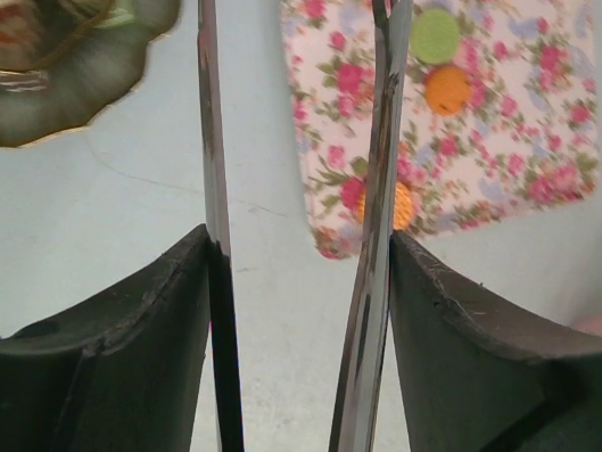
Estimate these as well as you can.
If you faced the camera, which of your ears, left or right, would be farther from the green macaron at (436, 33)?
right
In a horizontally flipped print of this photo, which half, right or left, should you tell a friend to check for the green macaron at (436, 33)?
left
